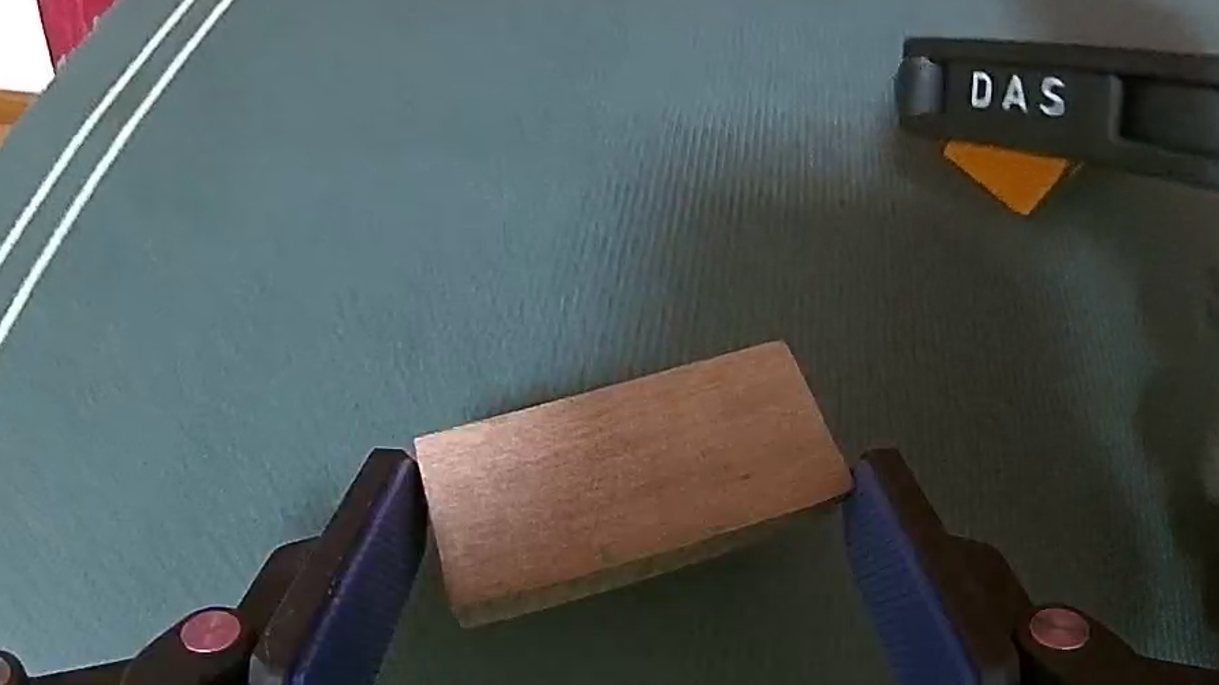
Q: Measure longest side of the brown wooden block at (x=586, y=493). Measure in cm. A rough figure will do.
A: 6cm.
